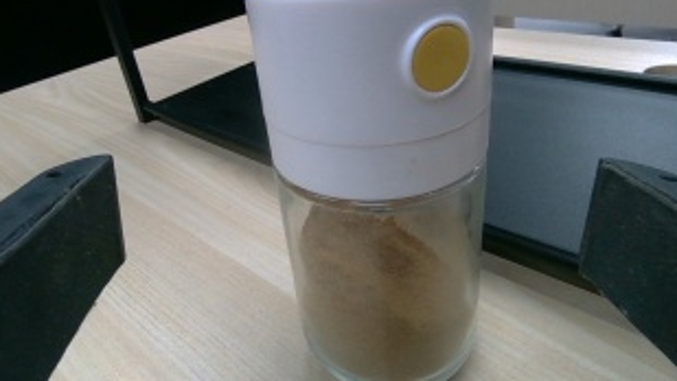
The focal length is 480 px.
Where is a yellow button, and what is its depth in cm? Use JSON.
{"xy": [441, 51], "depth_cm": 10.2}
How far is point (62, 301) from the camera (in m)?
0.07
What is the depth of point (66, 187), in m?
0.08
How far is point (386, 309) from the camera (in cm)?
13.7
